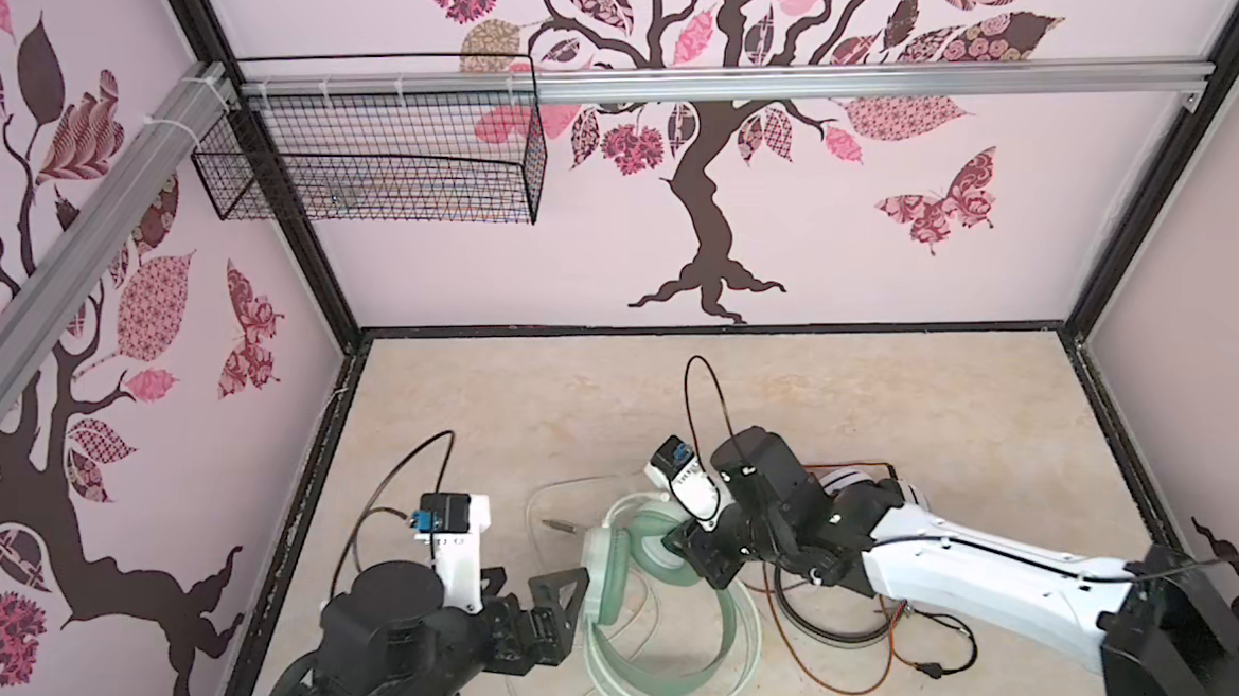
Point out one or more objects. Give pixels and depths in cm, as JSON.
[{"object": "black wire basket", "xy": [374, 138], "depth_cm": 95.8}]
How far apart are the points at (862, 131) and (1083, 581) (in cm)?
71.9
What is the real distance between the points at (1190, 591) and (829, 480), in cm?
49.1
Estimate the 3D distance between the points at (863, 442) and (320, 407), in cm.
82.5
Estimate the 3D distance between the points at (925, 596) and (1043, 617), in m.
0.095
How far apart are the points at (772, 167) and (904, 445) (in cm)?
43.3
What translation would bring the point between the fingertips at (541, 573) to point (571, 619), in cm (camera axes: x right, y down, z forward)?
3.6, 2.3, -6.2
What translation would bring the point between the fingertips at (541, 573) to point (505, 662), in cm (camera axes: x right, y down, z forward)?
-1.0, 4.7, -9.5
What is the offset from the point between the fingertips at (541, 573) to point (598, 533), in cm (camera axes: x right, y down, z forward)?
3.9, -1.7, 11.0
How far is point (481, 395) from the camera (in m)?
1.158
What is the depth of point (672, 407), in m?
1.137
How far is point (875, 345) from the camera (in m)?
1.214
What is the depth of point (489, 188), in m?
0.859
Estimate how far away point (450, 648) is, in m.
0.553
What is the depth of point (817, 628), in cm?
89.6
